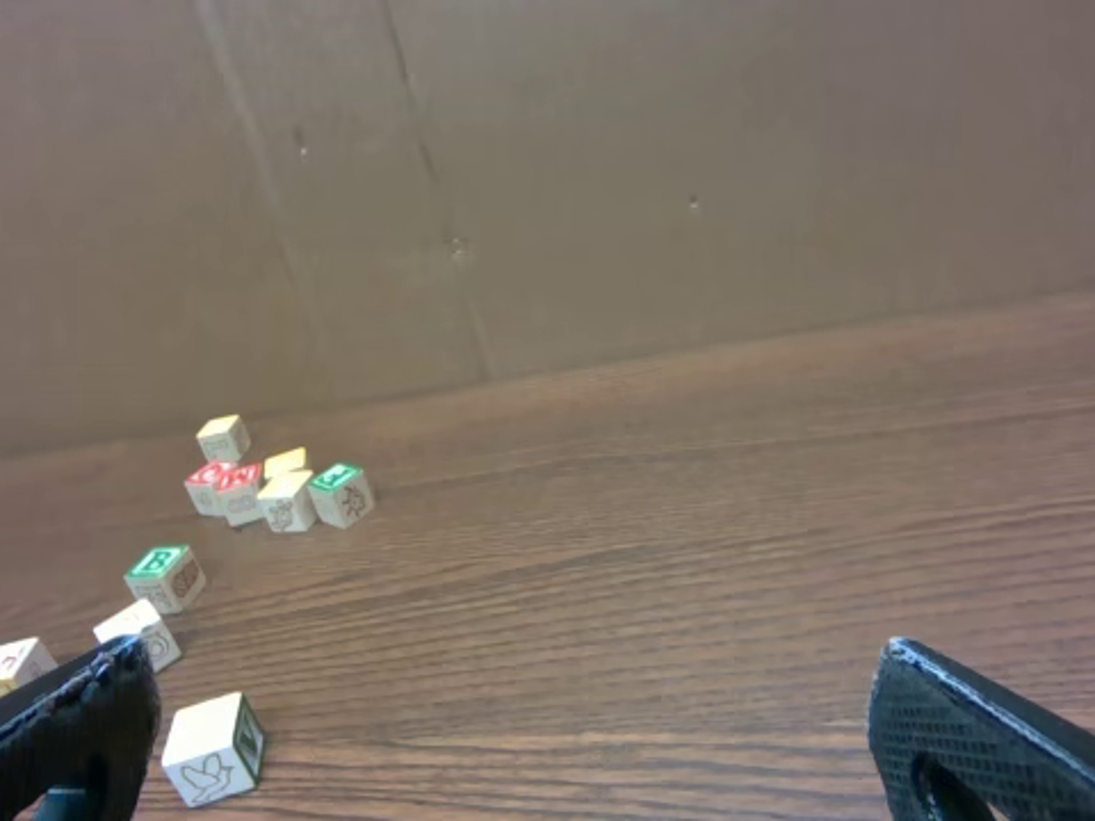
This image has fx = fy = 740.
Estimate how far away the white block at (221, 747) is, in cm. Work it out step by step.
Actual span ~ 4.3 cm
Opposite edges: (162, 767), (264, 733)
Apparent span = sqrt((264 - 162)**2 + (767 - 733)**2) = 108 px
Depth = focal length * actual span / apparent span = 740 * 4.3 / 108 = 29.5 cm
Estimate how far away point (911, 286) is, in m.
0.554
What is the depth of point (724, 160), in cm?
53.5
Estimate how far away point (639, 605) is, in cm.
36.1
